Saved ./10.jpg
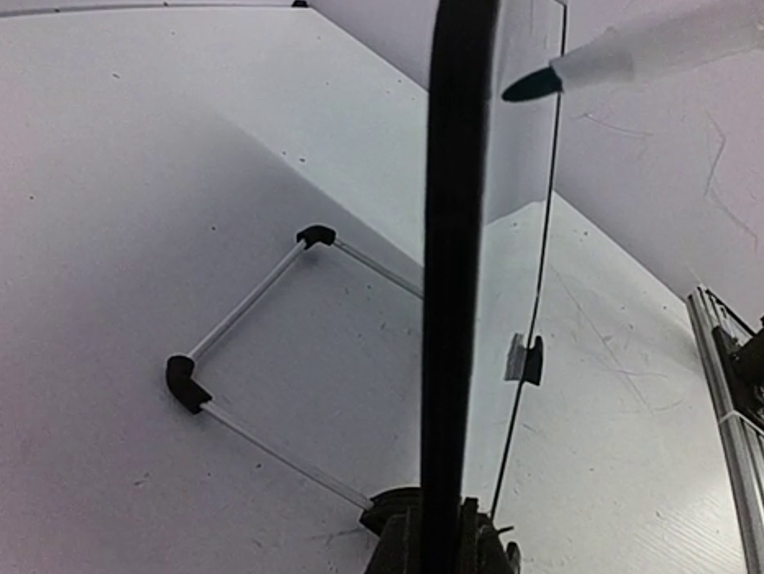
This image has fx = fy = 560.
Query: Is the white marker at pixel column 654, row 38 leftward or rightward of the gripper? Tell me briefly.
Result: My answer: right.
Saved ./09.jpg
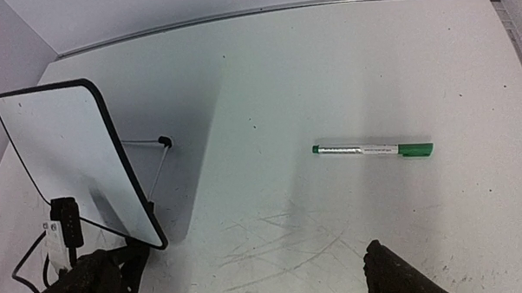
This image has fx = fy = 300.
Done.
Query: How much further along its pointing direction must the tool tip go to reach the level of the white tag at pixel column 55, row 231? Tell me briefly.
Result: The white tag at pixel column 55, row 231 is 11.3 cm ahead.
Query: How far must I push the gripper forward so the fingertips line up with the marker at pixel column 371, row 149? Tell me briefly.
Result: 20.4 cm in the pointing direction.
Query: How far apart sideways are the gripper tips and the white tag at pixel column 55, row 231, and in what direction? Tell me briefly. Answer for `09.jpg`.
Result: Approximately 18.8 cm to the left.
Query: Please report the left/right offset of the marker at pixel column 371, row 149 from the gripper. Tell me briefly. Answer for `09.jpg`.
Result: Should be 14.7 cm to the right.
